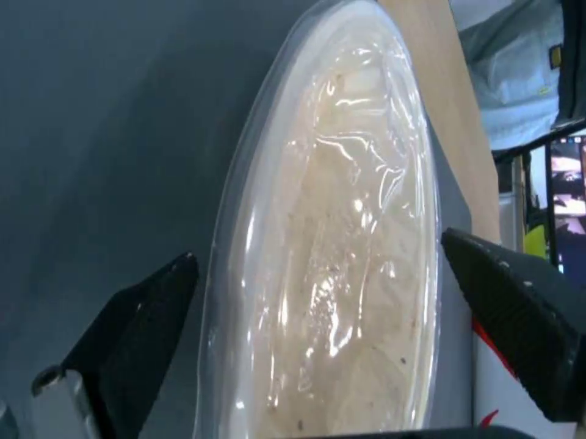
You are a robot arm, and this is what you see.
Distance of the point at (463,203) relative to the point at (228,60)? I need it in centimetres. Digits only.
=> 53.5
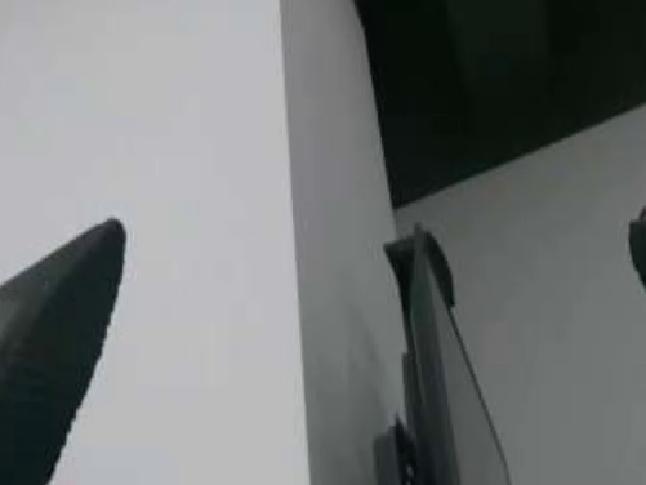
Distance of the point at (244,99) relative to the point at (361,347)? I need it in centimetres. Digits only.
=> 45.9
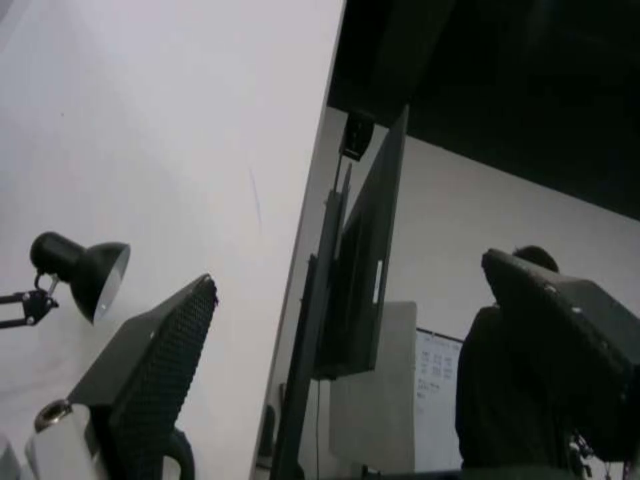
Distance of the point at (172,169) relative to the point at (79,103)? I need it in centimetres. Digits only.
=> 27.4
